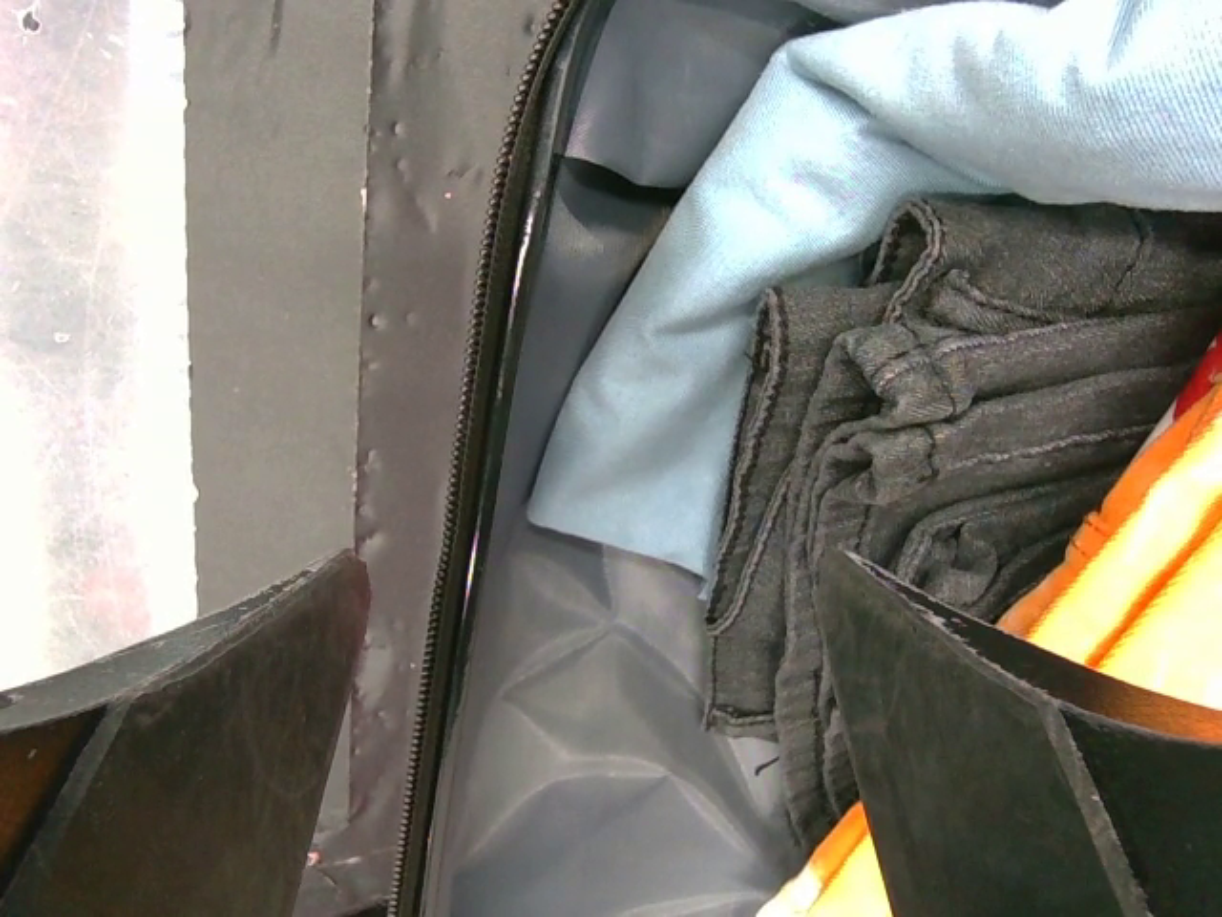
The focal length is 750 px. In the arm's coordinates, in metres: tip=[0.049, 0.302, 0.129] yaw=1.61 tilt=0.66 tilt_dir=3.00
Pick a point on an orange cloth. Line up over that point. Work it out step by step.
Orange cloth: pixel (1135, 583)
Spot straight below the gripper: (562, 484)
Gap right in the picture ≈ 0.109 m
Gap up in the picture ≈ -0.003 m
Picture right, in the arm's axes = (cos(yaw), sin(yaw)) = (cos(1.61), sin(1.61)) = (-0.039, 0.999)
Picture up, in the arm's axes = (-sin(yaw), cos(yaw)) = (-0.999, -0.039)
Move = gap right × picture right + gap up × picture up = 0.109 × (-0.039, 0.999) + (-0.003) × (-0.999, -0.039) = (-0.001, 0.109) m
New position = tip + move = (0.049, 0.302) + (-0.001, 0.109) = (0.048, 0.411) m
Length of the move = √((-0.001)² + 0.109²) = 0.109 m
Lined up before moving (within 0.02 m)? 0.109 ≥ 0.02, so no
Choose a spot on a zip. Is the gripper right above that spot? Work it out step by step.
Zip: pixel (461, 535)
Spot straight below the gripper: (562, 484)
Gap right in the picture ≈ -0.026 m
Gap up in the picture ≈ 0.004 m
Picture right, in the arm's axes = (cos(yaw), sin(yaw)) = (cos(1.61), sin(1.61)) = (-0.039, 0.999)
Picture up, in the arm's axes = (-sin(yaw), cos(yaw)) = (-0.999, -0.039)
Move = gap right × picture right + gap up × picture up = -0.026 × (-0.039, 0.999) + 0.004 × (-0.999, -0.039) = (-0.003, -0.026) m
New position = tip + move = (0.049, 0.302) + (-0.003, -0.026) = (0.046, 0.276) m
Length of the move = √((-0.003)² + (-0.026)²) = 0.026 m
Lined up (within 0.02 m)? 0.026 ≥ 0.02, so no
